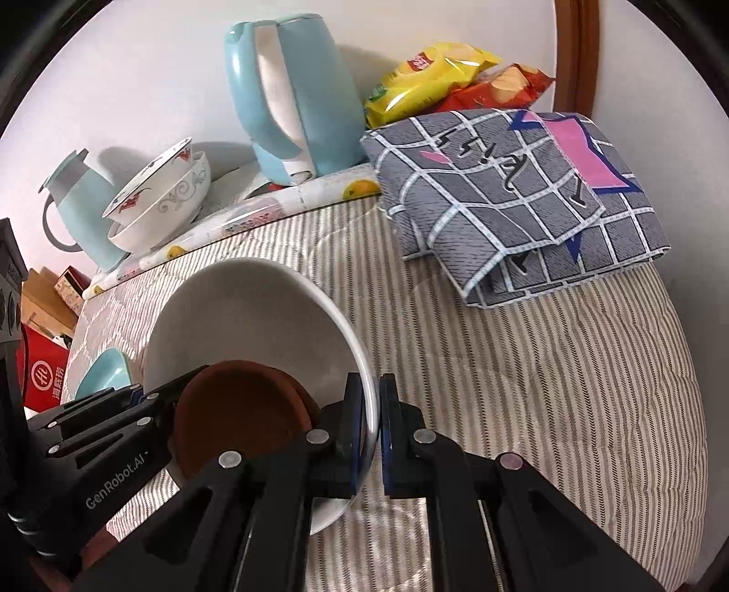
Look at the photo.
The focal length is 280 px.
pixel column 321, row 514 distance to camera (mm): 83
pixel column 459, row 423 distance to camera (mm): 161
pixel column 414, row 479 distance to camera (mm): 64
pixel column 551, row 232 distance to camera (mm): 181
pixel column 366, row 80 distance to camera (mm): 310
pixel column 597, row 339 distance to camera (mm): 163
